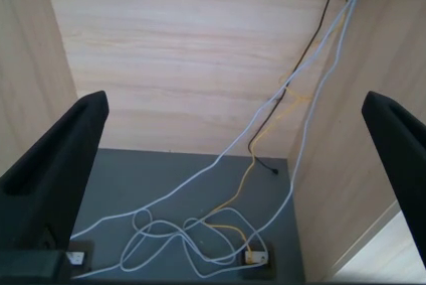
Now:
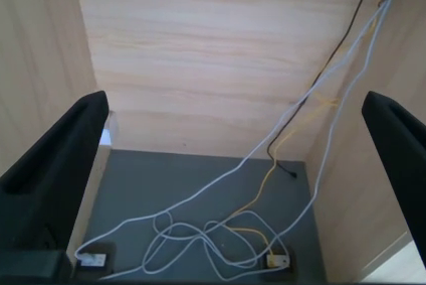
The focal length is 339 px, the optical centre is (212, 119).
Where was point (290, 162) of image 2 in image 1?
[272, 159]
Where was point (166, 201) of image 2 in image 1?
[146, 199]
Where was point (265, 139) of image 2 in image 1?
[241, 135]
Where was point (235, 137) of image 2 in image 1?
[215, 134]
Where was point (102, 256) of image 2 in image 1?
[80, 254]
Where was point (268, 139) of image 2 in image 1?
[246, 136]
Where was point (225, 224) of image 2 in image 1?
[204, 221]
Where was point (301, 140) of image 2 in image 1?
[281, 137]
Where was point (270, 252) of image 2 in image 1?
[248, 248]
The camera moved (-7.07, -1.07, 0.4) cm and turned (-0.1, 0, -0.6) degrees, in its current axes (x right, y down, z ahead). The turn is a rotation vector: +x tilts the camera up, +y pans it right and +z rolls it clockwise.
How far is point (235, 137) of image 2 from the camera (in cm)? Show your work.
Same point in image 1: (215, 134)
Lens distortion: small
Without the rotation = (215, 134) rotated by (0.1, 0, 0.6) degrees = (215, 133)
Parallax in x = 215 - 235 = -20 px
Pixels from centre = 215 - 212 = 3 px
Depth = (focal length * move right - pixels from centre * move ahead) / parallax = (339 * (-7.07) - 3 * 0.4) / (-20) = (-2396.73 - 1.2) / (-20) = -2397.93 / (-20) = 119.9 cm
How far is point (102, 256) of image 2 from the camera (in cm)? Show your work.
Same point in image 1: (80, 254)
Lens distortion: small
Without the rotation = (80, 254) rotated by (0.1, 0, 0.6) degrees = (79, 252)
Parallax in x = 79 - 102 = -23 px
Pixels from centre = 79 - 212 = -133 px
Depth = (focal length * move right - pixels from centre * move ahead) / parallax = (339 * (-7.07) - (-133) * 0.4) / (-23) = (-2396.73 - (-53.2)) / (-23) = -2343.53 / (-23) = 101.9 cm
